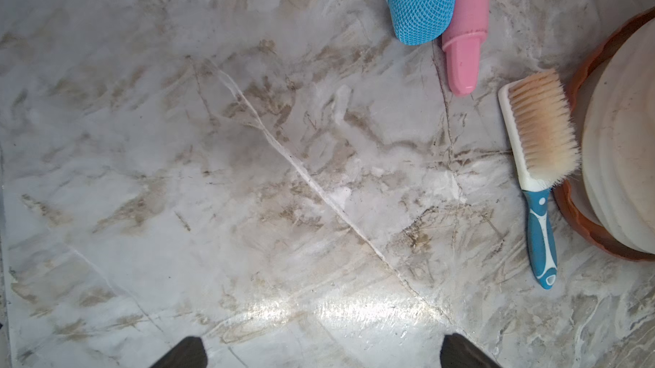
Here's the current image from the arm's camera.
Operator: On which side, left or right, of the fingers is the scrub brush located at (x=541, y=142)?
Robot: right
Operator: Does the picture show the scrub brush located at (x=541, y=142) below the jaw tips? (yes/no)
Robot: no
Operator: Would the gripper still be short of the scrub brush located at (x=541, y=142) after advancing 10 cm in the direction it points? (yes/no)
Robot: yes
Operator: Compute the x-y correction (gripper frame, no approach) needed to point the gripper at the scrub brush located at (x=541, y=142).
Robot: right by 18.6 cm; up by 4.2 cm
